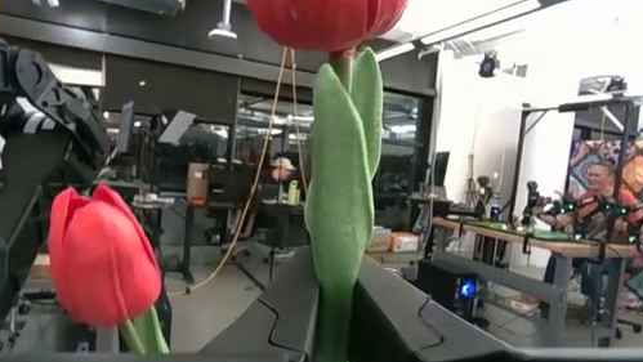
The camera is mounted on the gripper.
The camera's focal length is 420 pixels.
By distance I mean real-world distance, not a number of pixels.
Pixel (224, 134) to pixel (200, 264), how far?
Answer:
1.38 meters
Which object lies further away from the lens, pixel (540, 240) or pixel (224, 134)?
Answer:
Pixel (224, 134)
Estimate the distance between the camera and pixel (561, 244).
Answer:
2.62 meters
